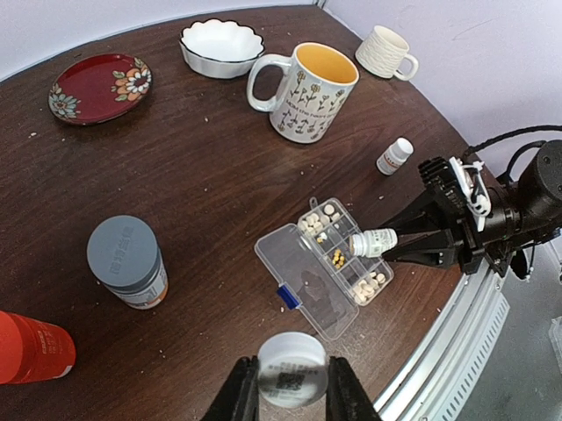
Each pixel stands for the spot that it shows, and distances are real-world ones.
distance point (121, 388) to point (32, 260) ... 16.5 cm
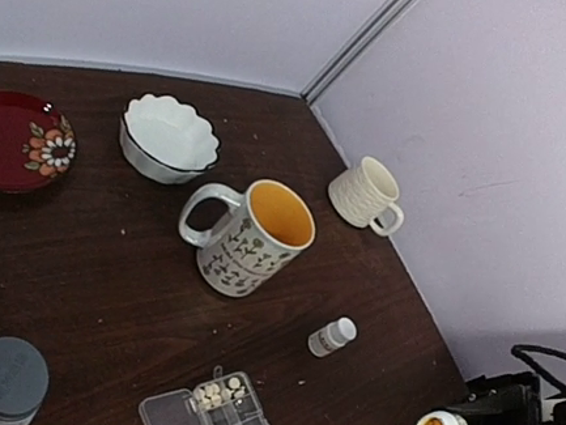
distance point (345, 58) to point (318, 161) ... 27.1 cm
